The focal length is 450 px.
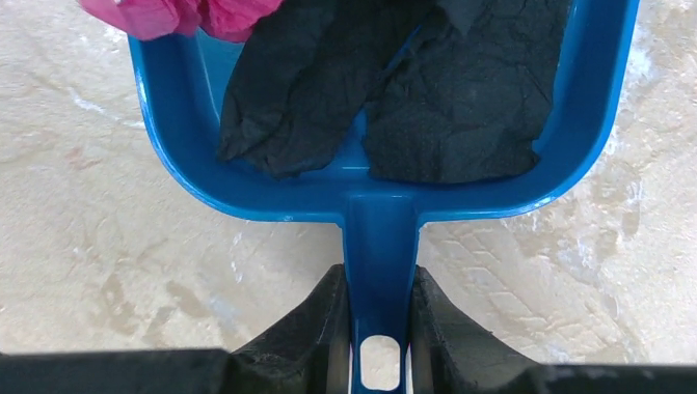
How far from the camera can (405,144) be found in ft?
0.41

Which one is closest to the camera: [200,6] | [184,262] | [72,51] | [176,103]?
[200,6]

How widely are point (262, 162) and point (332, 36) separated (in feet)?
0.13

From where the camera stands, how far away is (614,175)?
0.16 metres

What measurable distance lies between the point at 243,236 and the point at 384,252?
0.06m

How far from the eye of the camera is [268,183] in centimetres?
13.4

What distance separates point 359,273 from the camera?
127 millimetres

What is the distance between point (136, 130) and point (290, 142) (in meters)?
0.06

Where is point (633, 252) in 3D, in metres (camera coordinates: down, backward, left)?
(0.022, -0.168, -0.112)

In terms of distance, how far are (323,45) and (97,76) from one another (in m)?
0.07

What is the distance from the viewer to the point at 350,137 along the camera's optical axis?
13.6 centimetres

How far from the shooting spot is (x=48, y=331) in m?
0.18

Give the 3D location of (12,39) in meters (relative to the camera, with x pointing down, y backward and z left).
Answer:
(-0.047, -0.144, 0.099)

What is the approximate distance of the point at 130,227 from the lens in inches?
6.47

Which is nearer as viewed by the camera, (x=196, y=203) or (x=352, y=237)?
(x=352, y=237)

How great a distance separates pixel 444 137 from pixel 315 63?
0.04 m

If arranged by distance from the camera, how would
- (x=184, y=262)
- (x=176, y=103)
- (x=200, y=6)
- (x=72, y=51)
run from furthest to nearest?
(x=184, y=262)
(x=72, y=51)
(x=176, y=103)
(x=200, y=6)

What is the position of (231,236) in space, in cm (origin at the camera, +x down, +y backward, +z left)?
(1.5, -16.6, 4.2)

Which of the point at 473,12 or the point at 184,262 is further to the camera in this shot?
the point at 184,262

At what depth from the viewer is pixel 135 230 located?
16.5 centimetres

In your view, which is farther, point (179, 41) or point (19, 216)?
point (19, 216)

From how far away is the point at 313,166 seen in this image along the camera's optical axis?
0.13m

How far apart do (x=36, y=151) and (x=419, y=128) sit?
4.92 inches
